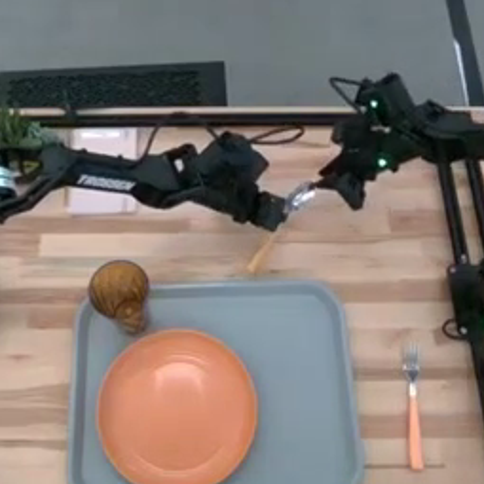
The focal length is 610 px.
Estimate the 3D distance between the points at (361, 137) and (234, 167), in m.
0.226
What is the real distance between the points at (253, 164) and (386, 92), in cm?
23.0
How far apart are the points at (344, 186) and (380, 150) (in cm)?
8.4
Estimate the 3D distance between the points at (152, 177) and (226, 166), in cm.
11.0
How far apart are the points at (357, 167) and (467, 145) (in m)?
0.204
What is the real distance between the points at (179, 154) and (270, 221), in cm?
17.2
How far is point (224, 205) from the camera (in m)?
0.963
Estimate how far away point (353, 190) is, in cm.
94.5
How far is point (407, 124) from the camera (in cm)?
89.5
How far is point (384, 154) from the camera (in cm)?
95.4
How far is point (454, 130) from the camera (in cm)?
83.7
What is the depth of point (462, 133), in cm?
82.5
